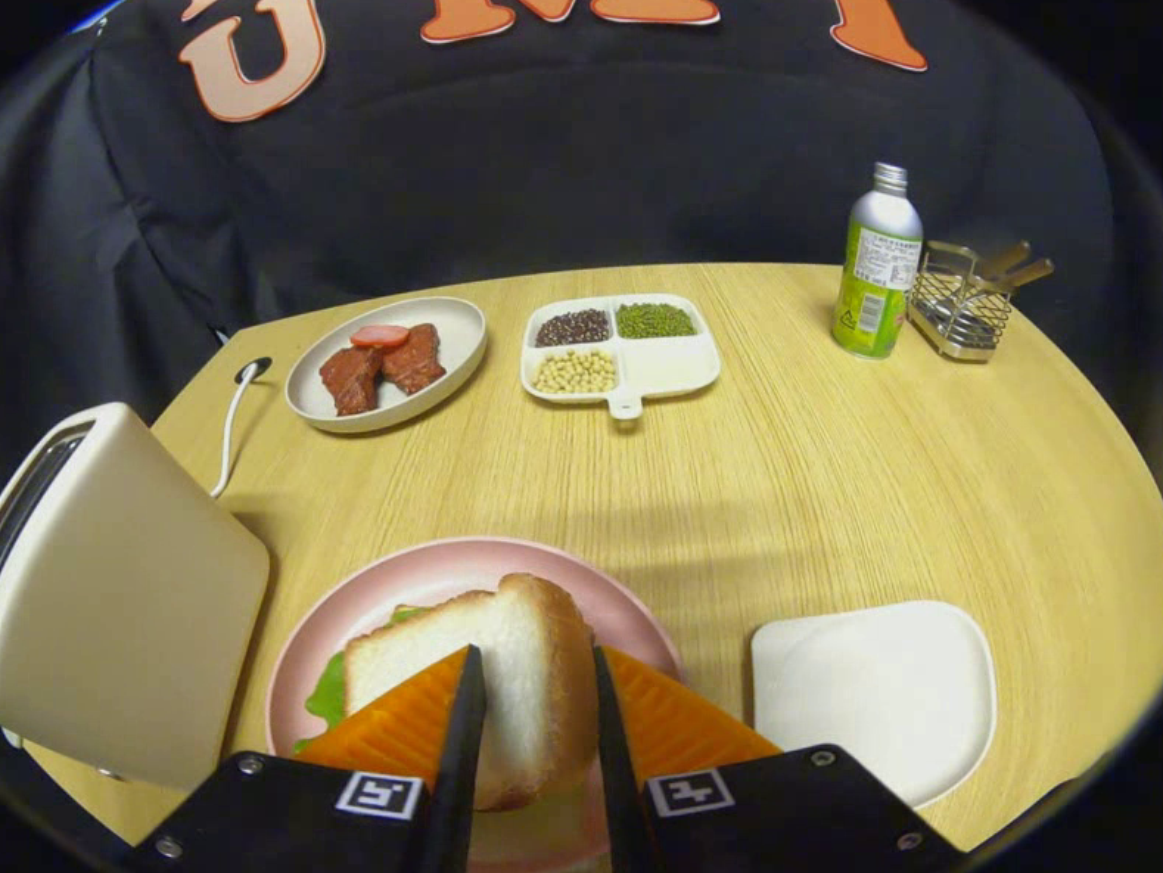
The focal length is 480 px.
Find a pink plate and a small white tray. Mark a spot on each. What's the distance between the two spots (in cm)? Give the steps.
Pink plate: at (456, 574), depth ≈ 24.8 cm
Small white tray: at (665, 363), depth ≈ 36.5 cm
Offset across the image ≈ 21.3 cm
Depth offset = 36.5 - 24.8 = 11.7 cm
Distance = √(offset across the image² + depth offset²) = √(21.3² + 11.7²) = 24.3 cm
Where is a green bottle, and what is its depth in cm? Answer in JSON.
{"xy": [882, 230], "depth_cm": 25.6}
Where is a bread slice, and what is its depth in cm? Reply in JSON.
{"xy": [521, 621], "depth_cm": 14.0}
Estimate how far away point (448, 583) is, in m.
0.25
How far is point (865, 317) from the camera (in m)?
0.32
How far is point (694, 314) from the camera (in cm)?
40.8
